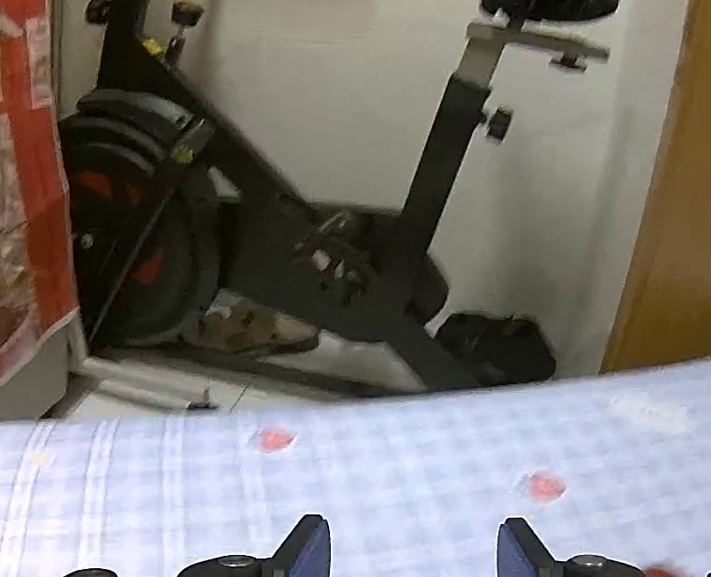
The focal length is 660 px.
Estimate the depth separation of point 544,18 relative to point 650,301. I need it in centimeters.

19.4 cm

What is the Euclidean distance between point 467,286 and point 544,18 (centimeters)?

67.3 cm

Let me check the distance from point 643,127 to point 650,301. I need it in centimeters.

57.9 cm

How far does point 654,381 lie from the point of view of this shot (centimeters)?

50.6 cm

